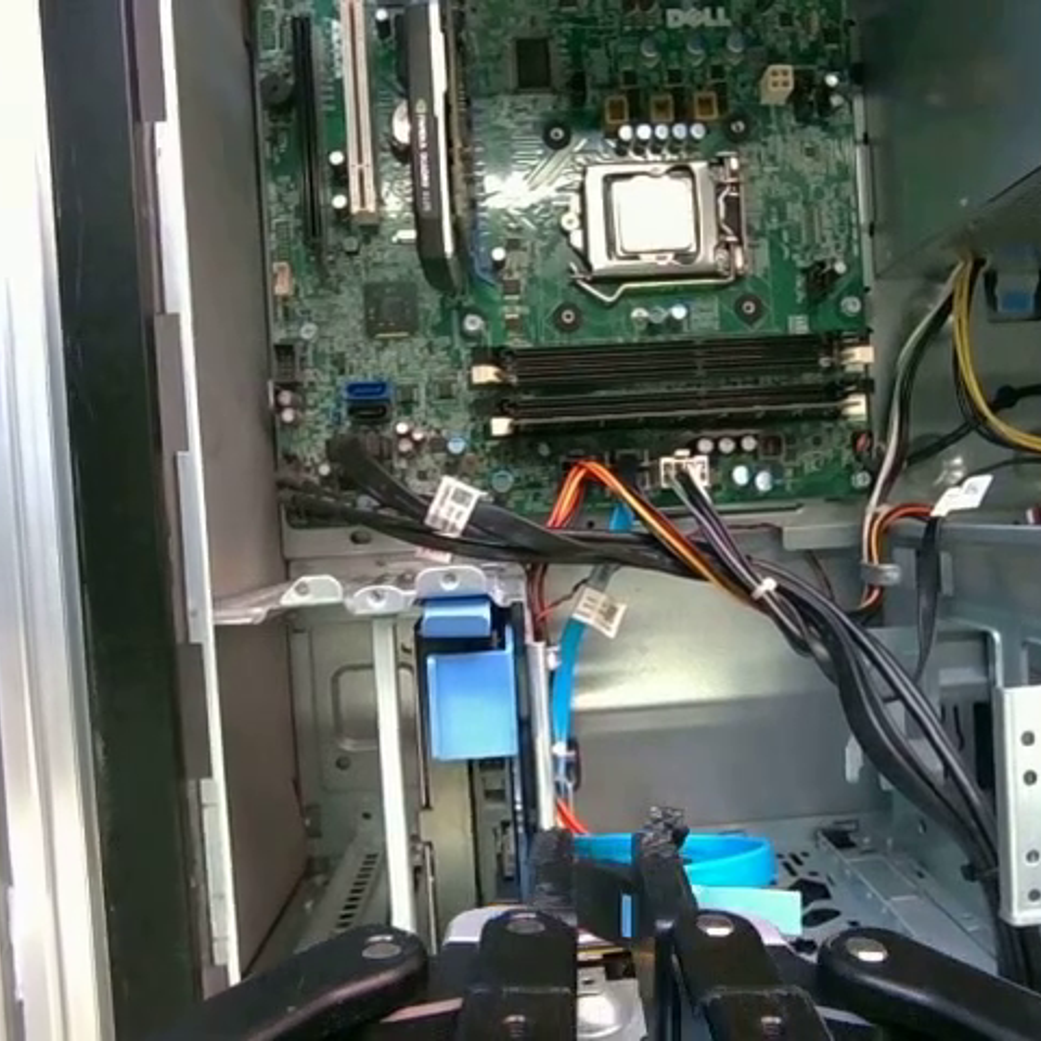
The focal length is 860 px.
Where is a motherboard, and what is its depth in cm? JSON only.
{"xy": [564, 226], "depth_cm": 35.0}
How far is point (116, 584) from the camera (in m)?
0.191
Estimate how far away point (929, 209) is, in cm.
31.8
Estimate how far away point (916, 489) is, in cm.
36.8
